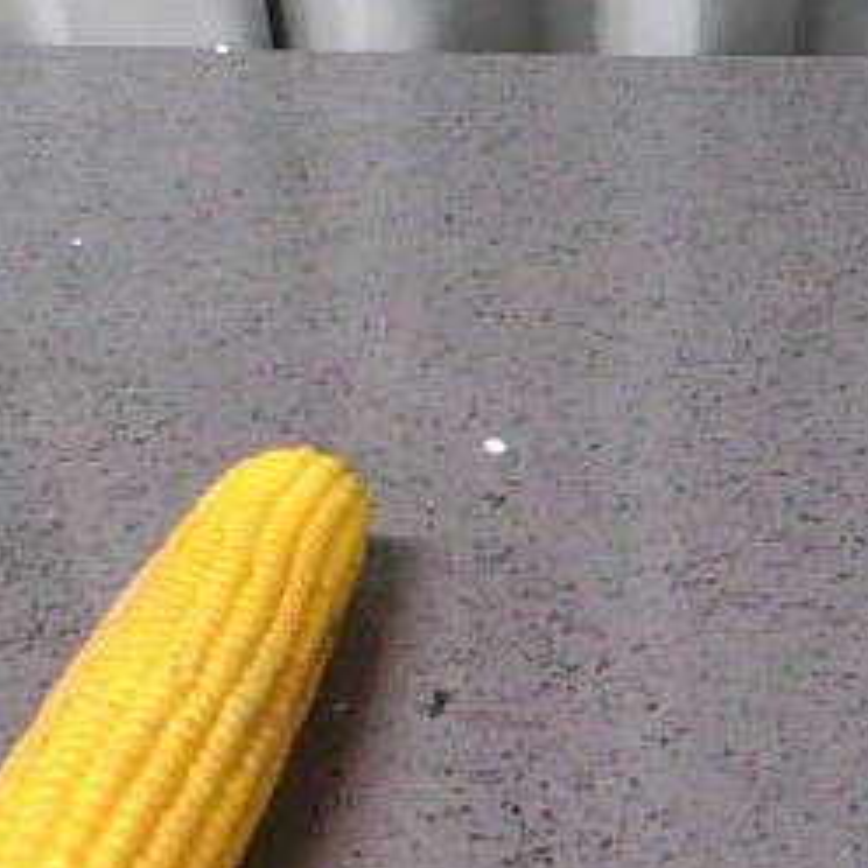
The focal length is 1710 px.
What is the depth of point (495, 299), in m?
0.531
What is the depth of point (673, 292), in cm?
53.0
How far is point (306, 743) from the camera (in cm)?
38.5
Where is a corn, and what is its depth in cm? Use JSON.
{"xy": [113, 824], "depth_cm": 31.2}
